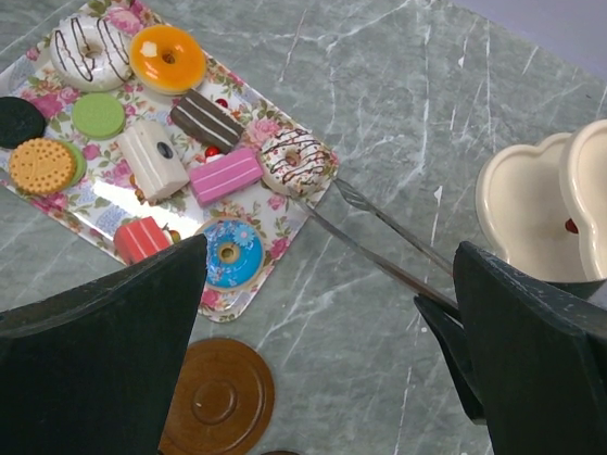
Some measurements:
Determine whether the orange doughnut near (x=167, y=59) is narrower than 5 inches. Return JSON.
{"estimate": true}
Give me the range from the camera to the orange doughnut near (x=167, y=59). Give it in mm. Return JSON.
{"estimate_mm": 422}
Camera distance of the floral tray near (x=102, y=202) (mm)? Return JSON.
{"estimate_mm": 388}
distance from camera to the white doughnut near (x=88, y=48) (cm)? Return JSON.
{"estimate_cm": 38.5}
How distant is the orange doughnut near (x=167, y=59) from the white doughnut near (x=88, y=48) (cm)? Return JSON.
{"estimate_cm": 6.9}
